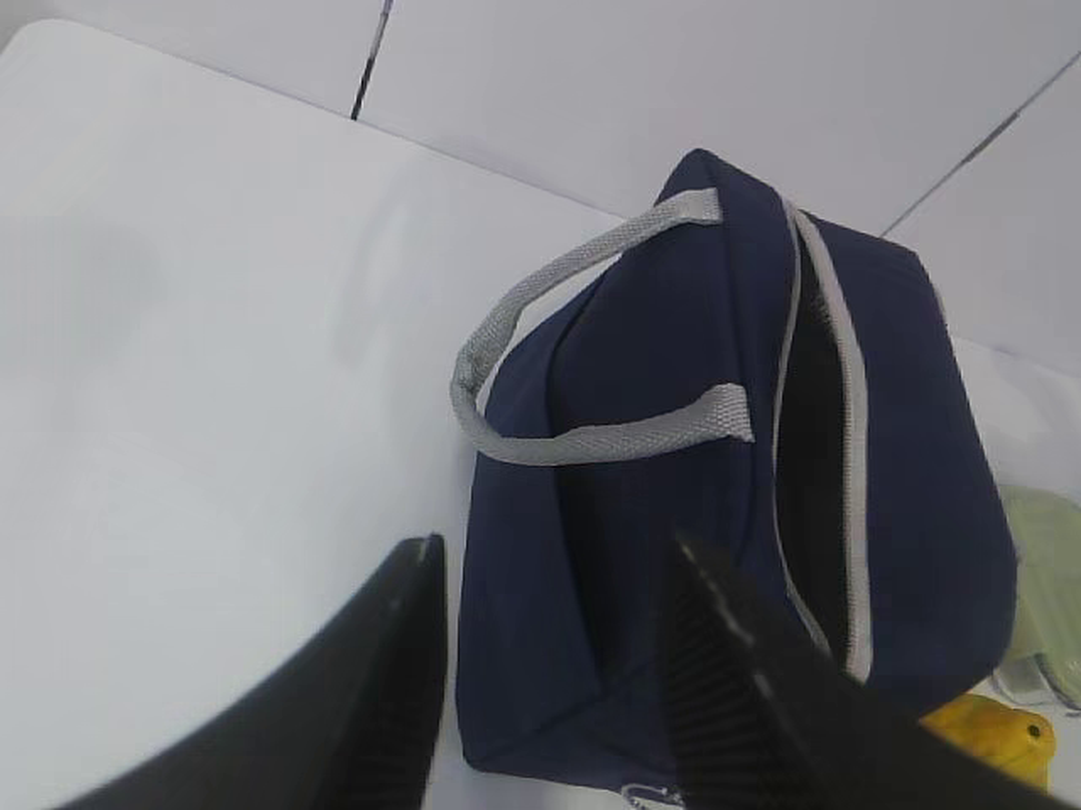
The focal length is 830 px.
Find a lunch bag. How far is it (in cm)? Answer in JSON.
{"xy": [676, 507], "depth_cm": 27.4}
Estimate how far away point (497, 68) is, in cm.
52.8
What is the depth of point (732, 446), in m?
0.260
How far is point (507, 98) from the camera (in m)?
0.548
